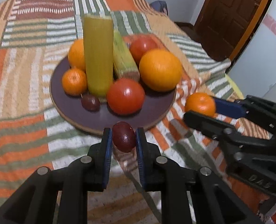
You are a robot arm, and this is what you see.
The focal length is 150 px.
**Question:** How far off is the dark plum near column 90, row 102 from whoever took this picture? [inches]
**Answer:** 6.9 in

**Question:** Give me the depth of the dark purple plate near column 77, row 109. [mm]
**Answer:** 175 mm

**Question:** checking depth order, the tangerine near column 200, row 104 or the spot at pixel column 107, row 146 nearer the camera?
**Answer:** the spot at pixel column 107, row 146

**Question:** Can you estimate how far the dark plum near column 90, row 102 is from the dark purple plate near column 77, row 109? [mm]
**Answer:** 19 mm

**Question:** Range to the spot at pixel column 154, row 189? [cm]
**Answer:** 7.4 cm

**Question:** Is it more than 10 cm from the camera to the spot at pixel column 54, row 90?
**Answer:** yes

